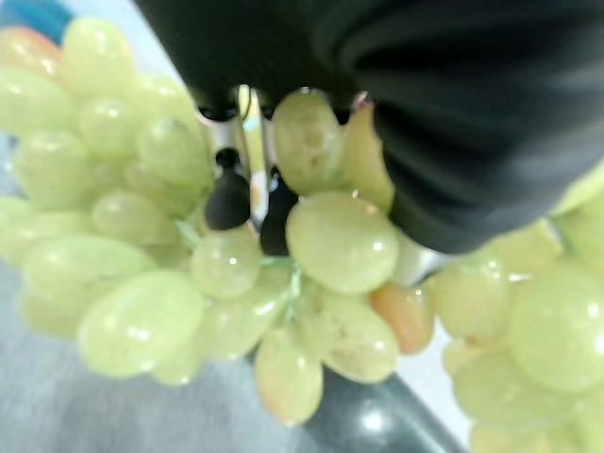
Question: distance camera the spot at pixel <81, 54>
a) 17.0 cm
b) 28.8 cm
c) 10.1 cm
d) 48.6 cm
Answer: c) 10.1 cm

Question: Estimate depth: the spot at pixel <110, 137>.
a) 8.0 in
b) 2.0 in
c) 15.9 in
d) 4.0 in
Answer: d) 4.0 in

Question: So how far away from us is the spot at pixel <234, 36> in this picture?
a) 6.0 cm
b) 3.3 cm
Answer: a) 6.0 cm

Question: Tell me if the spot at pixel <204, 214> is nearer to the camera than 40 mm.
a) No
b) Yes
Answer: a) No

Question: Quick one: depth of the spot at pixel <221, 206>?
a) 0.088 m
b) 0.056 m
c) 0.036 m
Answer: a) 0.088 m

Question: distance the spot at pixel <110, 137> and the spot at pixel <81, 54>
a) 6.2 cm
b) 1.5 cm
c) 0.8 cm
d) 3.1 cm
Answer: d) 3.1 cm

